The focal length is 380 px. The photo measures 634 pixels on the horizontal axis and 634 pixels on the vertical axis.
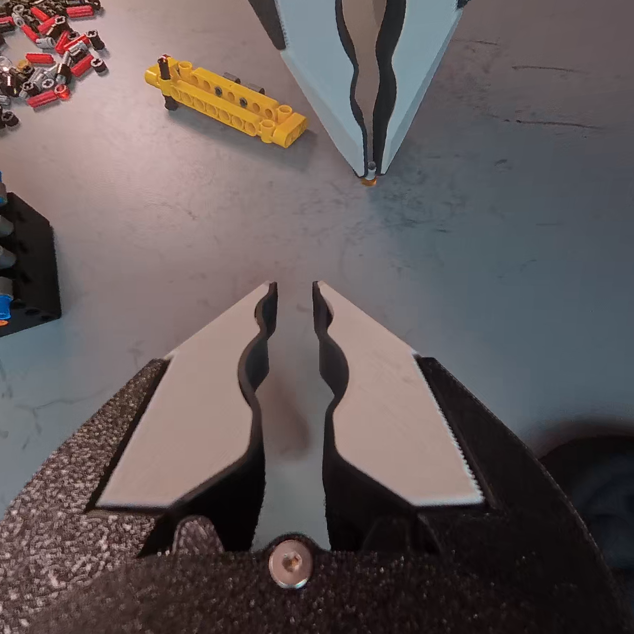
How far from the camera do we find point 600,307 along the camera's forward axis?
16.3cm

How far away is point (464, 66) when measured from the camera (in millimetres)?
212

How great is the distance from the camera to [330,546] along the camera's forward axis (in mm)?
136

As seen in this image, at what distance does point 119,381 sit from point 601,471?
0.184 meters

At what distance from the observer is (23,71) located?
0.221 meters

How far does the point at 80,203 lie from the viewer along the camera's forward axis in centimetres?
19.3

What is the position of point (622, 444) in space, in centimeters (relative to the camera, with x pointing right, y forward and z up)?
(10.5, 13.4, -4.5)

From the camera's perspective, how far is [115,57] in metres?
0.228

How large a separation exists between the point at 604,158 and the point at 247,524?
229 mm

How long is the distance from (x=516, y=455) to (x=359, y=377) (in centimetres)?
3.5

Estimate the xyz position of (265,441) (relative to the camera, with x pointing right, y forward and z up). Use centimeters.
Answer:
(-2.1, 15.0, -5.1)

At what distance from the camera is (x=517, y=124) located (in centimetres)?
19.7

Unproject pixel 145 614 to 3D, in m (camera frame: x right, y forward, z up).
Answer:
(-0.022, 0.045, -0.037)

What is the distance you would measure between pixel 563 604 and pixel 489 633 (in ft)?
0.047

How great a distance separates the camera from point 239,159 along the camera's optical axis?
0.649ft

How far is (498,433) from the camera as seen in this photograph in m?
0.078

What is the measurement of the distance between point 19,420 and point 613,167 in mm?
294

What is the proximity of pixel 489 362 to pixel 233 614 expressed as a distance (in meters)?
0.139
